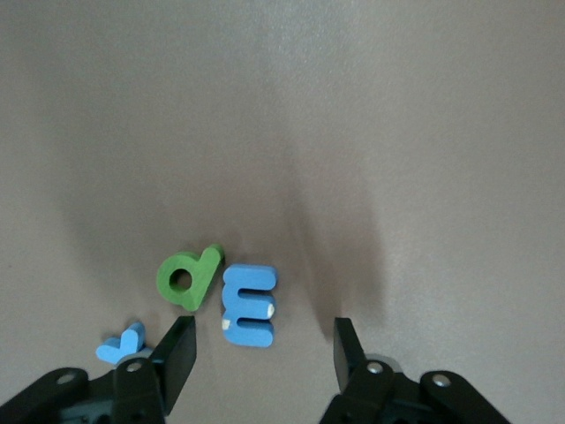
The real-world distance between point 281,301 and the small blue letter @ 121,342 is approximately 3 inches.
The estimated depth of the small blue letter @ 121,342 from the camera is 6 inches.
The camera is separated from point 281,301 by 6 inches.
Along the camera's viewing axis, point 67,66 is 6 inches out.
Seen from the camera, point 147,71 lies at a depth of 6 inches.
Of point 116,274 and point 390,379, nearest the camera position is point 390,379.
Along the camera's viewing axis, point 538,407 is 6 inches out.
